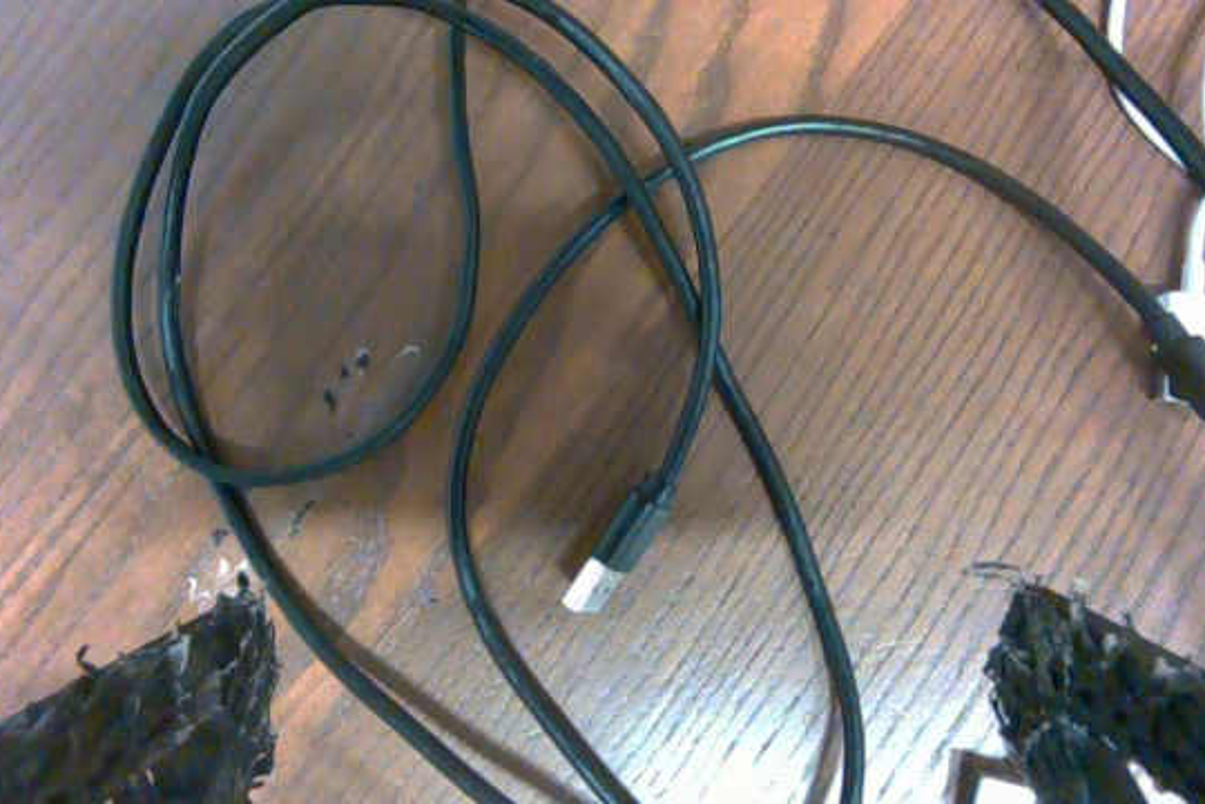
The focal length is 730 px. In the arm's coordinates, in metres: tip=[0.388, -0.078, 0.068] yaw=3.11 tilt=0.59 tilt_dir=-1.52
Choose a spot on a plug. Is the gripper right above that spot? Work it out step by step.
Plug: pixel (643, 512)
Where the gripper would land: (638, 600)
Error right in the picture ~ 0.001 m
Error up in the picture ~ 0.020 m
Picture right, in the arm's axes = (cos(yaw), sin(yaw)) = (cos(3.11), sin(3.11)) = (-1.000, 0.032)
Picture up, in the arm's axes = (-sin(yaw), cos(yaw)) = (-0.032, -1.000)
Move = error right * picture right + error up * picture up = 0.001 * (-1.000, 0.032) + 0.020 * (-0.032, -1.000) = (-0.002, -0.020) m
New position = tip + move = (0.388, -0.078) + (-0.002, -0.020) = (0.386, -0.098) m
Length of the move = sqrt((-0.002)**2 + (-0.020)**2) = 0.02010 m
Lined up (within 0.02 m)? 0.02010 >= 0.02, so no
